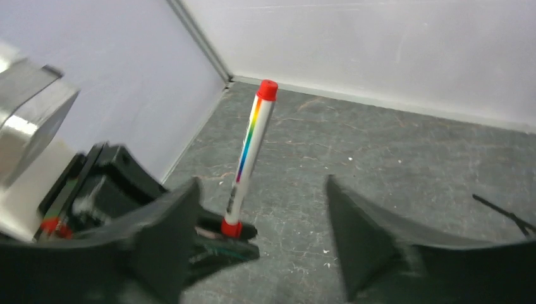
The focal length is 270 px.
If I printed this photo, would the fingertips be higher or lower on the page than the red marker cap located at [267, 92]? Lower.
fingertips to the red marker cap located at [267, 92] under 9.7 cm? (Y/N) Y.
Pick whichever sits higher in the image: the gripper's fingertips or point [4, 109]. Point [4, 109].
